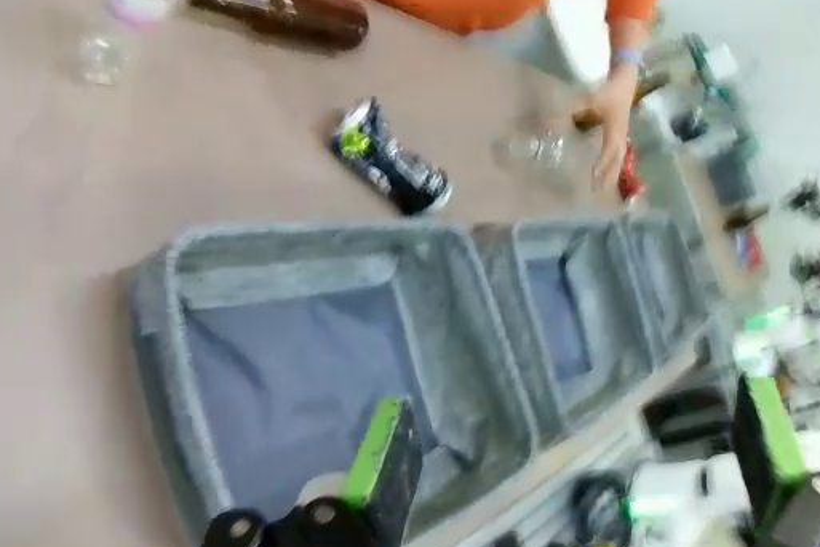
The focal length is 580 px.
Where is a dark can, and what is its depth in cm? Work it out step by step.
Pixel: (389, 155)
Edge pixels: (344, 116), (434, 209)
Size in the image = sqrt((434 - 344)^2 + (209 - 116)^2) = 129 px
Actual size ≈ 12.4 cm
Distance from the camera = focal length * actual size / size in the image = 580 * 12.4 / 129 = 55.8 cm
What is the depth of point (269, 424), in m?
0.378
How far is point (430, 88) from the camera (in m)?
0.704
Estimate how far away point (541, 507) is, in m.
0.795
